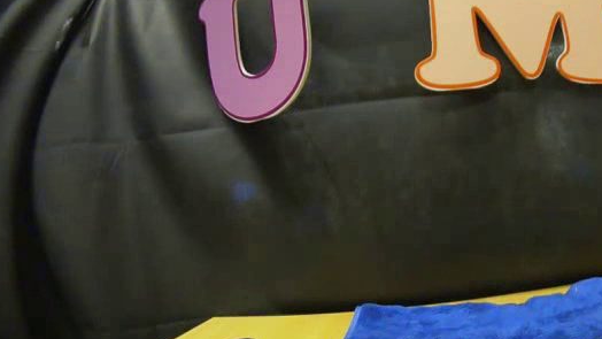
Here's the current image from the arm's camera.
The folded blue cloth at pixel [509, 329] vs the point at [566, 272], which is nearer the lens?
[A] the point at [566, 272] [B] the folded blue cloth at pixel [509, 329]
B
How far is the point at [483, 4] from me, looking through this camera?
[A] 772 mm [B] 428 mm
B
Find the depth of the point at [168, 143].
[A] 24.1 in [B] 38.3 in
A
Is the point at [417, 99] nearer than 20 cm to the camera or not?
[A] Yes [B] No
B
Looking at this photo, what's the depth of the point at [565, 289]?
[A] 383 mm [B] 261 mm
A
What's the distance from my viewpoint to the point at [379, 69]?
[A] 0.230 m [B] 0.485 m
B
